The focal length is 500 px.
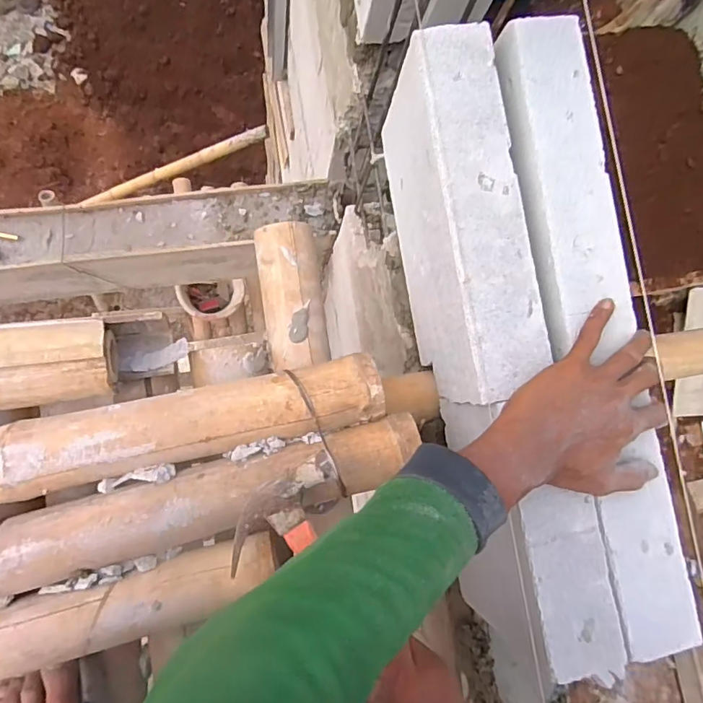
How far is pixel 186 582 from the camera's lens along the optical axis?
434mm

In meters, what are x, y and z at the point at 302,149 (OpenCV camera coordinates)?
(-0.134, -0.556, 1.377)

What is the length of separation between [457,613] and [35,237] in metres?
1.04

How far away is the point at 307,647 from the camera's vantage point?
0.22m

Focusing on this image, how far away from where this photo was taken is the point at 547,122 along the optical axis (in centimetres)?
46.7

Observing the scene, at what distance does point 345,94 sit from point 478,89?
1.374 ft

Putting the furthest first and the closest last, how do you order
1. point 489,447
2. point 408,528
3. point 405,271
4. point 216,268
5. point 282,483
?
point 216,268 → point 405,271 → point 282,483 → point 489,447 → point 408,528

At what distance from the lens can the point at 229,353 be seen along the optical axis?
1.702ft

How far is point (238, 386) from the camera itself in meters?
0.47

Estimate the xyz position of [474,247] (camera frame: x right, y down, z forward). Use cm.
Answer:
(11.1, -9.3, 45.0)

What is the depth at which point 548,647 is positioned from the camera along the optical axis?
0.42 metres

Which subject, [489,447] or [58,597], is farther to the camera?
[58,597]

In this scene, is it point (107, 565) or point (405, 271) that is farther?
point (405, 271)

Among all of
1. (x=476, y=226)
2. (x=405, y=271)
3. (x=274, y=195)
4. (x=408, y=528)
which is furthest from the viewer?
(x=274, y=195)

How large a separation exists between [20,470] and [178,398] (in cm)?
13.6

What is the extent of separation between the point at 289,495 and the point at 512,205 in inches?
12.75

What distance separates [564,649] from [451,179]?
0.42 metres

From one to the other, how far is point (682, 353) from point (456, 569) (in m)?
0.52

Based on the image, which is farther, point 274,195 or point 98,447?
point 274,195

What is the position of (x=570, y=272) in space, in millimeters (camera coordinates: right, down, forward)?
(201, -73, 459)

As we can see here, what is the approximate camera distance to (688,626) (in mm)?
441

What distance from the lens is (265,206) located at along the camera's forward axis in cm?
109.9

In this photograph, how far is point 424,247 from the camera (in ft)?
1.78
